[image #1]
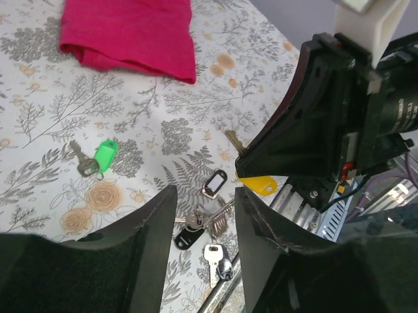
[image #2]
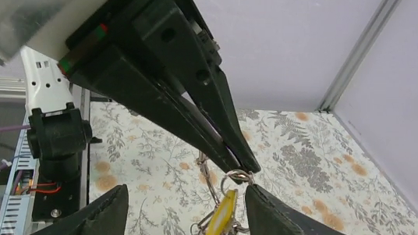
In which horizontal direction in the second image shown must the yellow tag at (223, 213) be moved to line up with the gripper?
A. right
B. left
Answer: B
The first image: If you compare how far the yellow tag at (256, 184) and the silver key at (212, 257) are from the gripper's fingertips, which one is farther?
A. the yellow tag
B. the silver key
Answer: B
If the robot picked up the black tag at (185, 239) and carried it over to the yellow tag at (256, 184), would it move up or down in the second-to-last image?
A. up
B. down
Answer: A
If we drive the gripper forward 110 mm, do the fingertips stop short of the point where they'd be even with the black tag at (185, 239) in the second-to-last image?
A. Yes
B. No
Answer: B
